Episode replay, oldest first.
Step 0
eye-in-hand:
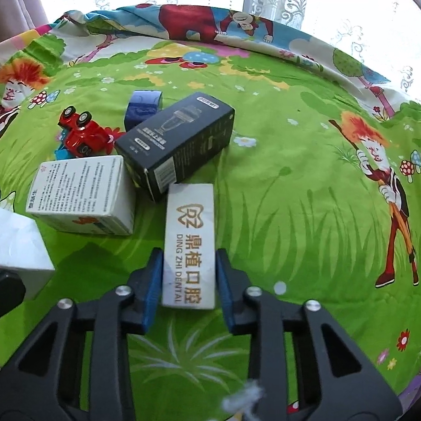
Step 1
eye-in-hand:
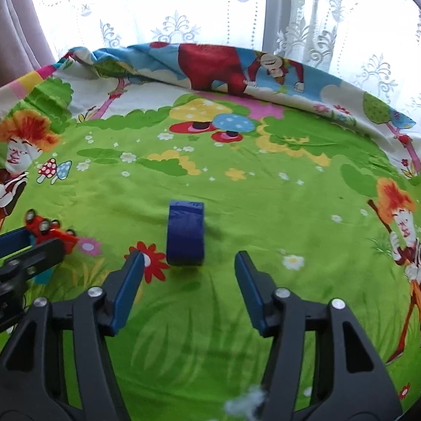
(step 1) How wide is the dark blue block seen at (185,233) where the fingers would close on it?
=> The real-world width of the dark blue block seen at (185,233) is close to 28 millimeters.
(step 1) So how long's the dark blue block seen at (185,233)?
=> The actual length of the dark blue block seen at (185,233) is close to 51 millimeters.
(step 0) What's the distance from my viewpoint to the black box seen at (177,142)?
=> The distance from the camera to the black box seen at (177,142) is 118 millimeters.
